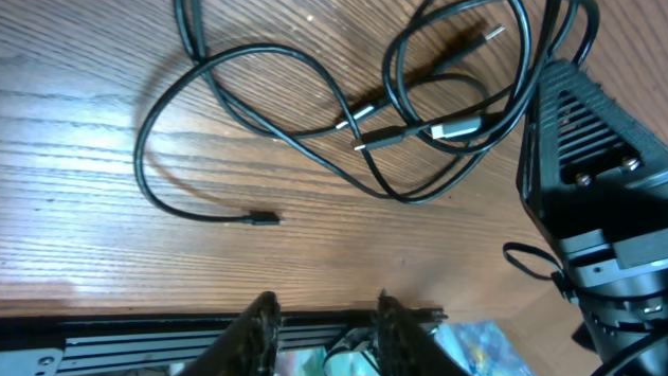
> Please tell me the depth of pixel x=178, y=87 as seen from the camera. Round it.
Its depth is about 0.18 m.
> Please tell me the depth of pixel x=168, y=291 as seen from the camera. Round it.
Its depth is about 0.30 m.
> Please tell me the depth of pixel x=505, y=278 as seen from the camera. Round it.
Its depth is about 0.64 m.
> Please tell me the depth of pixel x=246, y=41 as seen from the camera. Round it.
Its depth is about 0.18 m.
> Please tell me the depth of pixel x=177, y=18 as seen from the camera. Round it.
Its depth is about 0.16 m.
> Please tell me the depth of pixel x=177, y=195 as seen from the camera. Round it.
Its depth is about 0.23 m.
